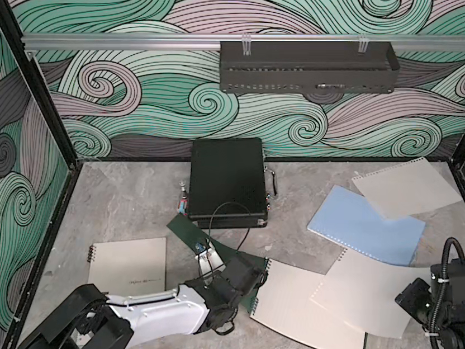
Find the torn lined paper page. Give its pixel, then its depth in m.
(402, 191), 1.168 m
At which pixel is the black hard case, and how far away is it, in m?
(227, 179), 1.135 m
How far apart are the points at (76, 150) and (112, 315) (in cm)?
88.7
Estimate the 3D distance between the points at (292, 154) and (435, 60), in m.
0.46
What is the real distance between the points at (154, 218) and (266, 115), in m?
0.43
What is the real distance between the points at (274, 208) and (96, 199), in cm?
49.9
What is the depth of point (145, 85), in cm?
108.4
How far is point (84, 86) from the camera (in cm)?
109.6
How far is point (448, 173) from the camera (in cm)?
120.5
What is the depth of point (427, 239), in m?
1.05
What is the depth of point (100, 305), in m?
0.50
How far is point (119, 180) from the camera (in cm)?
119.2
